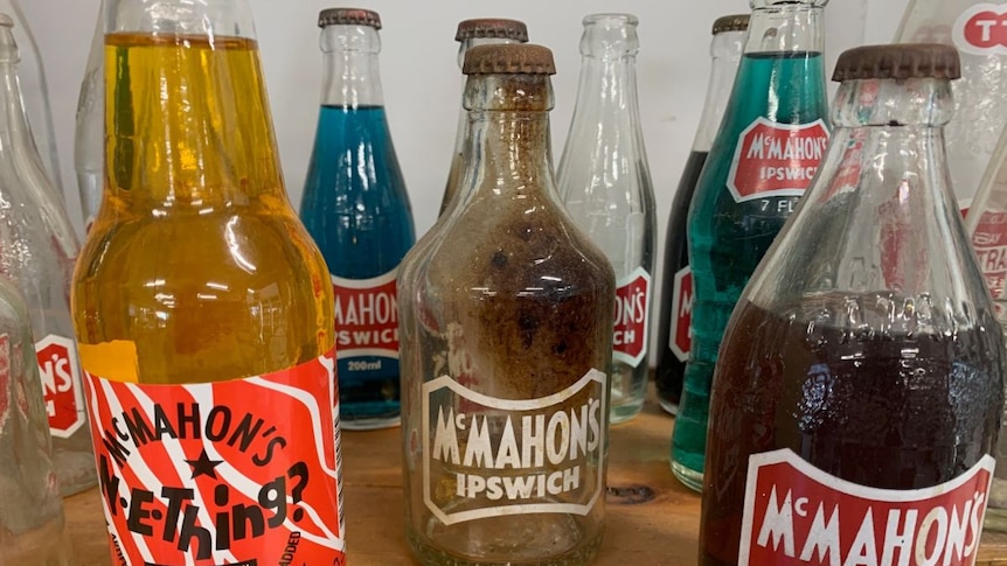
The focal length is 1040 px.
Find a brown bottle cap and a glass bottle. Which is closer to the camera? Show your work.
Brown bottle cap: pixel (898, 62), depth ≈ 27.3 cm
Glass bottle: pixel (360, 218), depth ≈ 45.8 cm
Comparison: 27.3 < 45.8
Closer: brown bottle cap
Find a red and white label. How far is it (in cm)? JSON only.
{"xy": [61, 384], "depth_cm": 40.0}
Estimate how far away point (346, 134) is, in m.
0.465
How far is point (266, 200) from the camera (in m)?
0.317
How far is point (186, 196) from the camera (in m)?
0.305
